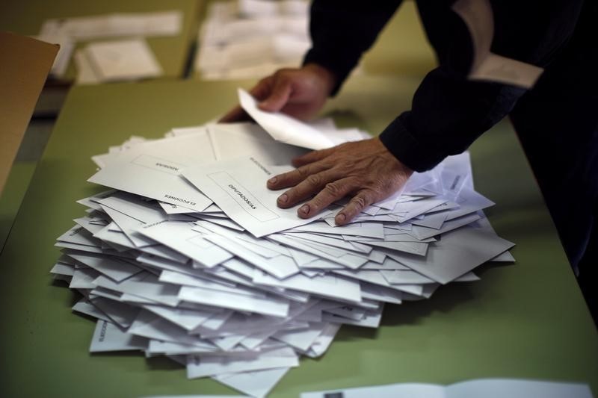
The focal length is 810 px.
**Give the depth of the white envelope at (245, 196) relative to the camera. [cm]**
Around 92.1 cm.

